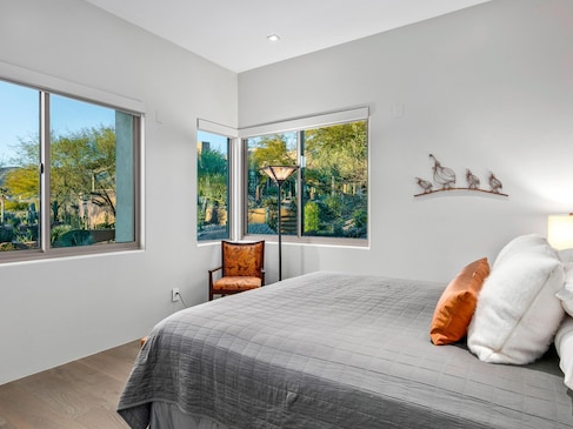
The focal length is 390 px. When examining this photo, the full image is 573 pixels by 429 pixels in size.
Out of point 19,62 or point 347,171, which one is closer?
point 19,62

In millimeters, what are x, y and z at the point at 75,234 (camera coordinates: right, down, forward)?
(-1795, 170, 3156)

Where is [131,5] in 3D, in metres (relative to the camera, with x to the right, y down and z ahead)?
(-1.31, -1.76, 3.13)

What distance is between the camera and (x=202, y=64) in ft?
14.0

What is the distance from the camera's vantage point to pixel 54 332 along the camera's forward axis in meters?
2.84

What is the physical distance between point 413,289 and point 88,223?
105 inches

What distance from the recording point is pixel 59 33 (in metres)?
2.86

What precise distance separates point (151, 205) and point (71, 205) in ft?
2.37

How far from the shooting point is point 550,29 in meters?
3.14

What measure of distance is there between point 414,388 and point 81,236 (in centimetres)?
297

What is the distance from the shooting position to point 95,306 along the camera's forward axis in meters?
3.15

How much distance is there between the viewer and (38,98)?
2831mm

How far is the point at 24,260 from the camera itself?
2723 millimetres

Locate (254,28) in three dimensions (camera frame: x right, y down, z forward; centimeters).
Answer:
(-31, -176, 363)

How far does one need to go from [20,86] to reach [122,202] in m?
1.25

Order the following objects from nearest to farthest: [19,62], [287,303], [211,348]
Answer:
[211,348], [287,303], [19,62]

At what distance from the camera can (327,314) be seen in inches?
72.2

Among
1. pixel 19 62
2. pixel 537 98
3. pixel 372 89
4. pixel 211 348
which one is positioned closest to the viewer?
pixel 211 348

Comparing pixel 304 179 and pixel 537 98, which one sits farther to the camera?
pixel 304 179

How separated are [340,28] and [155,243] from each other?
8.93 feet

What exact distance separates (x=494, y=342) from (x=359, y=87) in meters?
3.16

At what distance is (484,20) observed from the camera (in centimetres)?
336

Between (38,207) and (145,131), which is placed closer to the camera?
(38,207)
